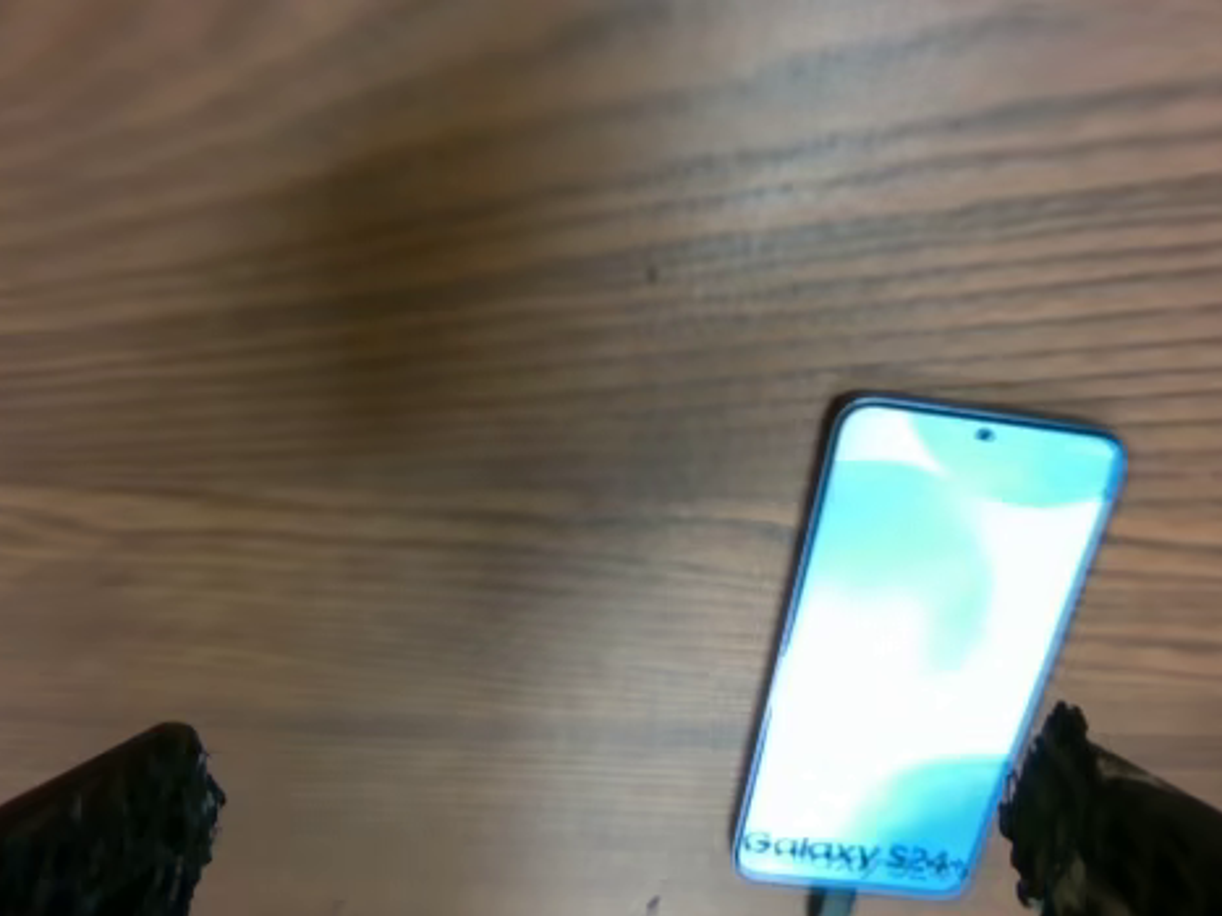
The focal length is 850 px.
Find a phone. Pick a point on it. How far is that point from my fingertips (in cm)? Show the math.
Where the fingertips would meet: pixel (618, 773), depth ~ 9.5 cm
Phone: pixel (966, 493), depth ~ 21.7 cm
Forward = object depth - fingertip depth = 21.7 - 9.5 = 12.2 cm
Right of the fingertips ~ 8.8 cm
Down from the fingertips ~ -2.8 cm
Total distance = sqrt(forward**2 + right**2 + down**2) = sqrt(12.2**2 + 8.8**2 + (-2.8)**2) = 15.3 cm
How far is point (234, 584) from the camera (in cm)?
23.7
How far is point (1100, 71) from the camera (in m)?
0.188
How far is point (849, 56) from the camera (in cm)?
18.8
